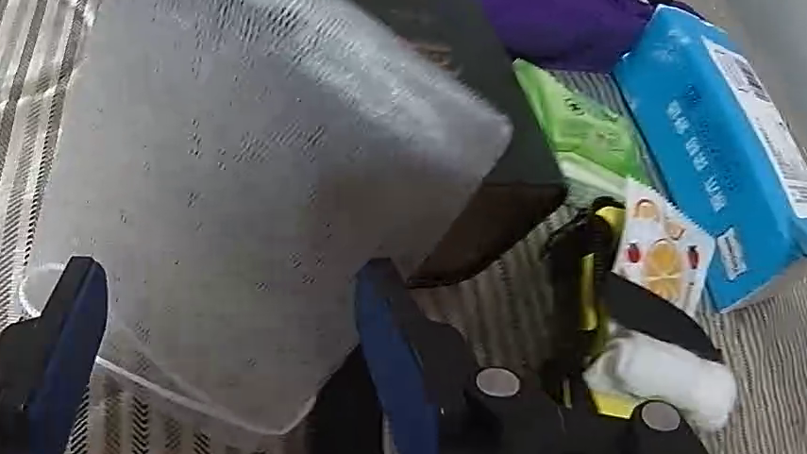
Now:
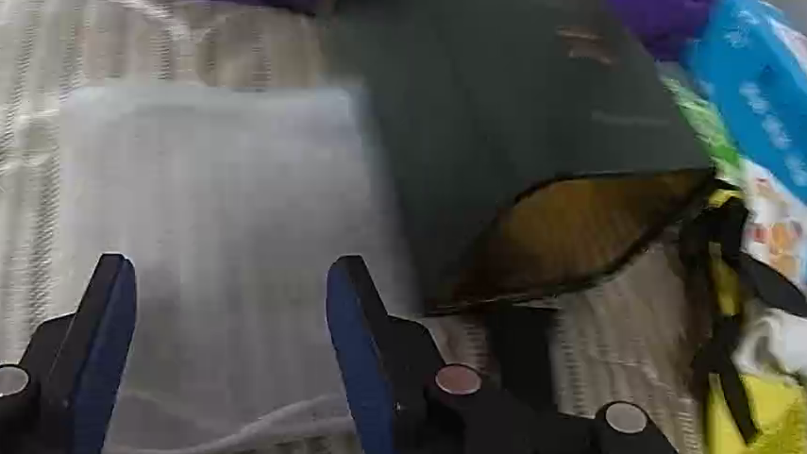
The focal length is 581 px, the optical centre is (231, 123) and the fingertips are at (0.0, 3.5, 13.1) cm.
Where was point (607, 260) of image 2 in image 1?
[463, 262]
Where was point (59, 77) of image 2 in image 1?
out of view
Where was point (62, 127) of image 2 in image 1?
out of view
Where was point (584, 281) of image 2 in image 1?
[440, 280]
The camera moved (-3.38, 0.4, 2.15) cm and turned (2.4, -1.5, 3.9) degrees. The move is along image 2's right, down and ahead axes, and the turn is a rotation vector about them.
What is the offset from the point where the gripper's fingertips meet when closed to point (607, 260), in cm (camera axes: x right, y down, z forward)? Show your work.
Same point in image 1: (463, 262)
Lens distortion: too large to triangulate
Depth ≈ 13.8 cm
Right of the camera ≈ 10.8 cm
Down from the camera ≈ 3.9 cm
From the fingertips = (right, down, depth) − fingertips = (10.8, 3.9, 13.8) − (0.0, 3.5, 13.1) = (10.8, 0.4, 0.7) cm
Between the fingers? no
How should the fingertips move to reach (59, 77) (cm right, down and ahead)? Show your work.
Same point in image 1: out of view, so can't triangulate
Depth ≈ 17.8 cm
Right of the camera = (x − centre x) × depth / focal length = (59 − 231) × 17.8 / 581 = -5.3 cm
Down from the camera = (y − centre y) × depth / focal length = (77 − 123) × 17.8 / 581 = -1.4 cm
From the fingertips = (right, down, depth) − fingertips = (-5.3, -1.4, 17.8) − (0.0, 3.5, 13.1) = (-5.3, -4.9, 4.7) cm
Between the fingers? no
